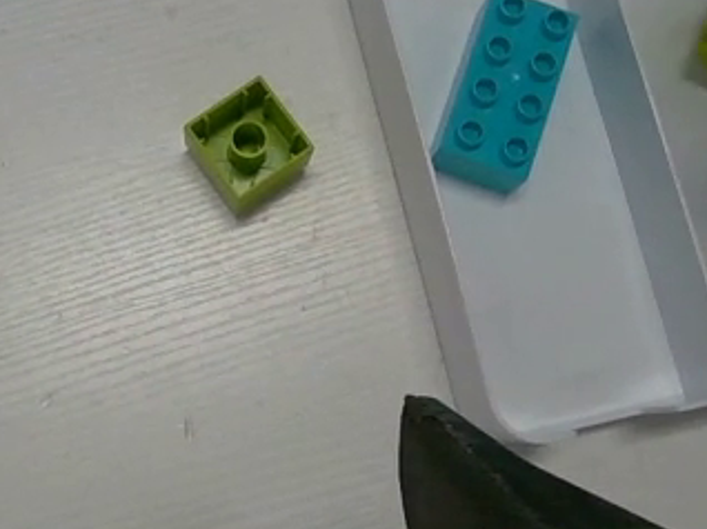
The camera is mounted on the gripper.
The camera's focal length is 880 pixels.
the depth at the small lime brick @ <245, 145>, in mm? Digits only. 303
Between the small lime brick @ <245, 145> and the spot at pixel <163, 92>, how far is it, in mm? Digits only. 39
Compare the depth of the spot at pixel <216, 501> and the spot at pixel <463, 470>; which is closer to the camera? spot at pixel <463, 470>
How far off is the spot at pixel <610, 223> from whoever took this picture, in mm? Digits only. 328
Please determine how far apart the spot at pixel <216, 161> and the spot at pixel <463, 470> are. [mm] Digits only. 203
